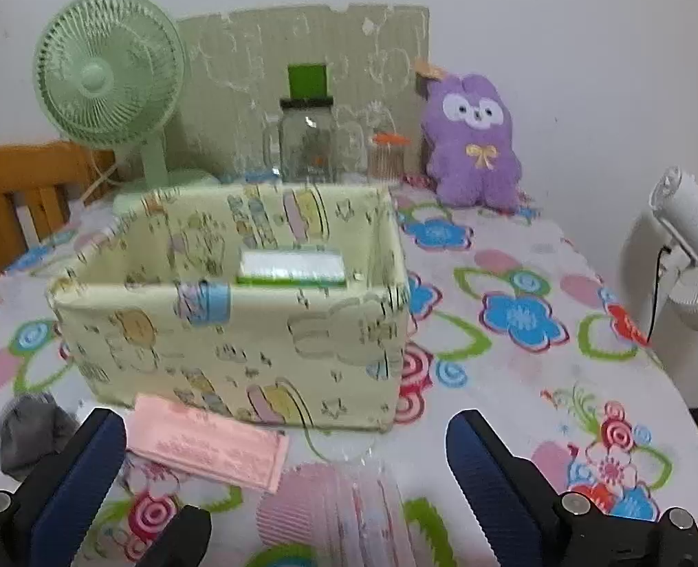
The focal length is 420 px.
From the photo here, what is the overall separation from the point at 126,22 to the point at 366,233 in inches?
14.83

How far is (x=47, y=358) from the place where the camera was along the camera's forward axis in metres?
0.279

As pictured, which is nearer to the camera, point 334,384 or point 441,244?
point 334,384

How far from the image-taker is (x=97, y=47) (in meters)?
0.377

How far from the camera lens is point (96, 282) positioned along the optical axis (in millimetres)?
233

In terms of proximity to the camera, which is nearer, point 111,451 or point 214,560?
point 111,451

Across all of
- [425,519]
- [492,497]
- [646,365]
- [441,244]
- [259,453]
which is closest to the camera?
[492,497]

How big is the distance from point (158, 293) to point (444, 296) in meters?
0.251

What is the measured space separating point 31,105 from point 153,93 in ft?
1.418

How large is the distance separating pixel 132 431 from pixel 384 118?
0.593 m

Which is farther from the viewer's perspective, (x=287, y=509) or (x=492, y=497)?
(x=287, y=509)

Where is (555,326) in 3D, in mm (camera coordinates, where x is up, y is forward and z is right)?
(-35, 331, 178)

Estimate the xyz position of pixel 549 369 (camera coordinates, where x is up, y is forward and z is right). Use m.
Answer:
(-0.062, 0.286, 0.150)

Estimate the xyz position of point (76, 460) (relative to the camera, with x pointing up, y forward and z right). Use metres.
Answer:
(-0.039, 0.072, -0.058)

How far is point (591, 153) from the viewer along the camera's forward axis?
652 mm

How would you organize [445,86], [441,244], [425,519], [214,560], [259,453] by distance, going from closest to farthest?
[214,560] → [425,519] → [259,453] → [441,244] → [445,86]

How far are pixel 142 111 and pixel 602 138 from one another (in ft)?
2.425

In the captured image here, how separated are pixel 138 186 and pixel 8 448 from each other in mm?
514

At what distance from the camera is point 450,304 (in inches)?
14.09

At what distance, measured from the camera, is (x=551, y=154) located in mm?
659

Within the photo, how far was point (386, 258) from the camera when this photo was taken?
23.7 centimetres

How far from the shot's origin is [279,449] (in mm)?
225

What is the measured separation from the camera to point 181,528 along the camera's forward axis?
88 mm
